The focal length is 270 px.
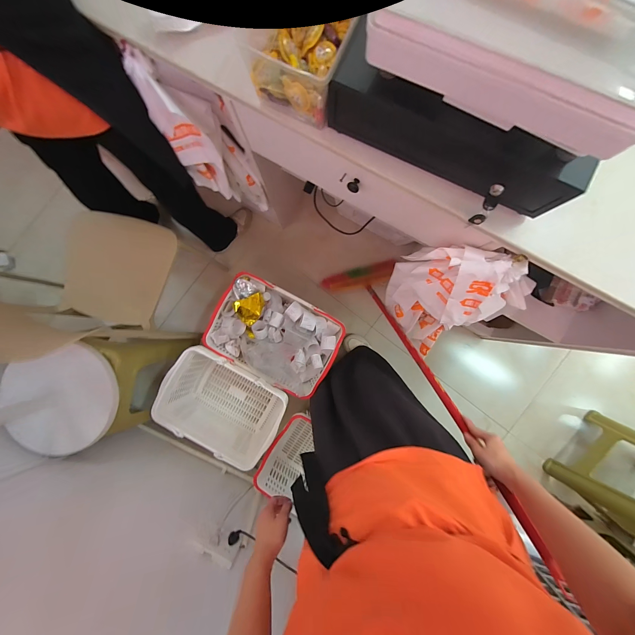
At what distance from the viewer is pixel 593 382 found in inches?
49.46

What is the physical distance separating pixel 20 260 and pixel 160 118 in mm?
1080

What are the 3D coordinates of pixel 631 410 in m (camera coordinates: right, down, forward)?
(1.377, 0.409, 1.185)

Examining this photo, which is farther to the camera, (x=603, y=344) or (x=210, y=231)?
(x=210, y=231)

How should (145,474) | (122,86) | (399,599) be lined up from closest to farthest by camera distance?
1. (399,599)
2. (122,86)
3. (145,474)

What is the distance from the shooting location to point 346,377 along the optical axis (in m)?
0.90

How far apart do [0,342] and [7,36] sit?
823 mm

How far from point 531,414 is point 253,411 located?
47.23 inches

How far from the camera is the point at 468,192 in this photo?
47.0cm

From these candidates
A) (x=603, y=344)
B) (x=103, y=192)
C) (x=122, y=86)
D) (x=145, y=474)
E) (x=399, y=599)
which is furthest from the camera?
(x=145, y=474)

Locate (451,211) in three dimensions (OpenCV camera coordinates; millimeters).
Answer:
(247, -196, 499)

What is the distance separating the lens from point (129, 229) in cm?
101.9

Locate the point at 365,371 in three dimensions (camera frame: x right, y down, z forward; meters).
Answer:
(0.148, 0.167, 0.830)

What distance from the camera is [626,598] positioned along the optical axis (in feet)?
0.90

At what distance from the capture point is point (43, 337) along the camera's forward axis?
3.289ft

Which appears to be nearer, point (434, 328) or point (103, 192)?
point (434, 328)

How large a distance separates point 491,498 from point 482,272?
1.285ft

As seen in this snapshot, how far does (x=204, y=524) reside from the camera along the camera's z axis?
844mm

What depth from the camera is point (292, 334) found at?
3.302 ft

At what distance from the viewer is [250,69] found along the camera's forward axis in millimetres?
431

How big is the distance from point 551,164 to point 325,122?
35.7 cm

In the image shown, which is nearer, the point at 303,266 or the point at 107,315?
the point at 107,315

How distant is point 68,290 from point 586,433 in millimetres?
1978
